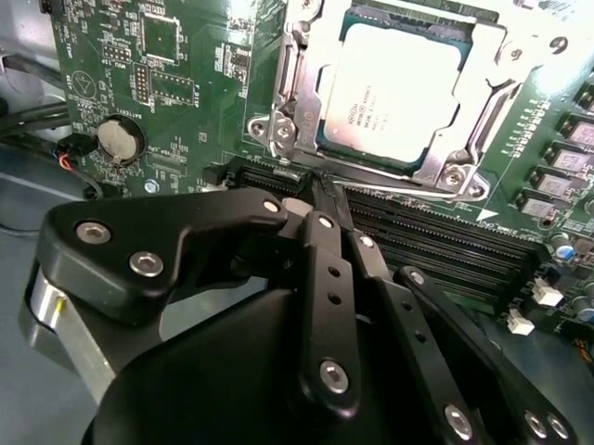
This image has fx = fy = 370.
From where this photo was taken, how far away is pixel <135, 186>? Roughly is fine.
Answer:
~20cm
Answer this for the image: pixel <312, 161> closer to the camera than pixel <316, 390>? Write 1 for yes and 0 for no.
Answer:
0
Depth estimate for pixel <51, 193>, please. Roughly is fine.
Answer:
~20cm
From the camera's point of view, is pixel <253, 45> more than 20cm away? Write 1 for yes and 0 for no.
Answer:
0
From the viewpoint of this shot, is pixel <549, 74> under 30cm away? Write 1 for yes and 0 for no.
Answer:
1
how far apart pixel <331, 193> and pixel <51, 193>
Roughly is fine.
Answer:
~16cm
